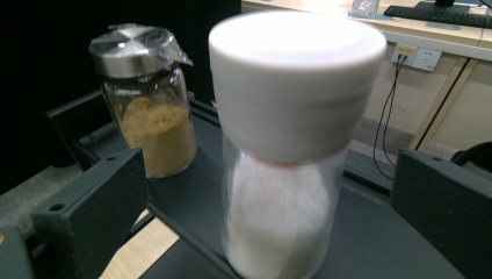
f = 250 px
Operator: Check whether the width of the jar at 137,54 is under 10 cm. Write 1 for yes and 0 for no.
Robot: 1
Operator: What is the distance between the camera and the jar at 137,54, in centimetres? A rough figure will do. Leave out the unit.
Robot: 18
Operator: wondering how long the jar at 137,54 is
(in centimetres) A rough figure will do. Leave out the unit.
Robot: 13
